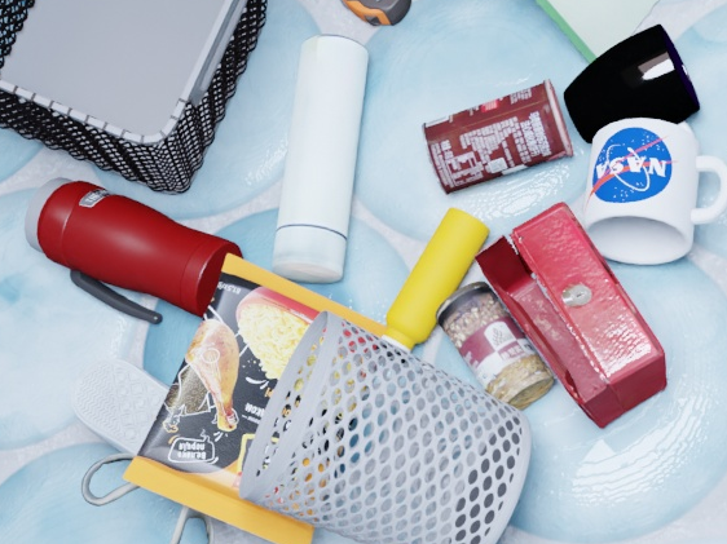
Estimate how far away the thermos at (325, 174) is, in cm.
110.6
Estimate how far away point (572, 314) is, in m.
0.921
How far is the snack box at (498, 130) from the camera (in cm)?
106.1
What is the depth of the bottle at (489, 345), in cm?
101.1
